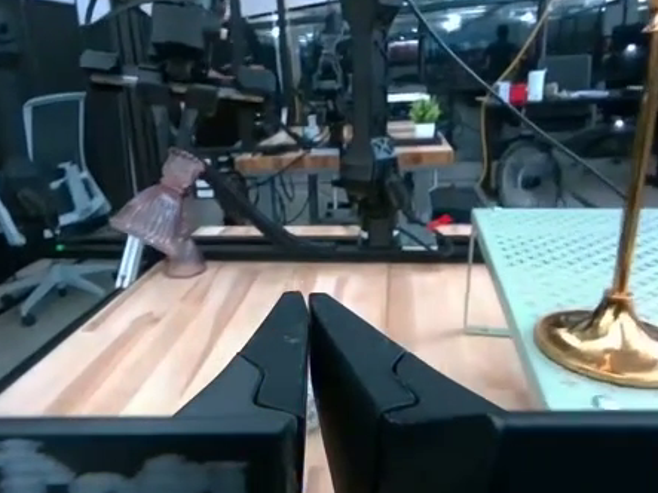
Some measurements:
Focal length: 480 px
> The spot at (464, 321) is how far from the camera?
549 mm
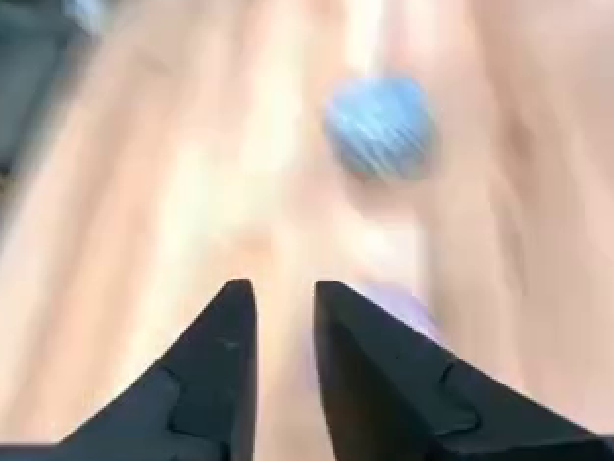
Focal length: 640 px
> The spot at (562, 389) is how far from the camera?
304 mm
